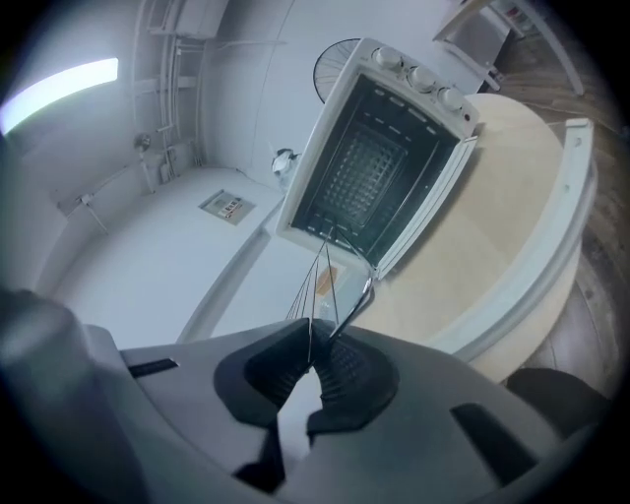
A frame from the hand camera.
Pixel (271, 183) and pixel (274, 122) differ in depth, and the closer of them is pixel (274, 122).
The depth of pixel (311, 255) is 1.75 metres.
The distance from the camera to pixel (193, 195) is 1.50 metres.
Straight-line distance, pixel (193, 195) to pixel (260, 256): 1.19 metres.
The straight-line distance between pixel (230, 207) and pixel (251, 211) is 0.27 metres.
The Euclidean distance from pixel (274, 122) to pixel (311, 255) measures 1.65 metres.
Seen from the camera, pixel (230, 207) lies at a depth of 1.62 metres.
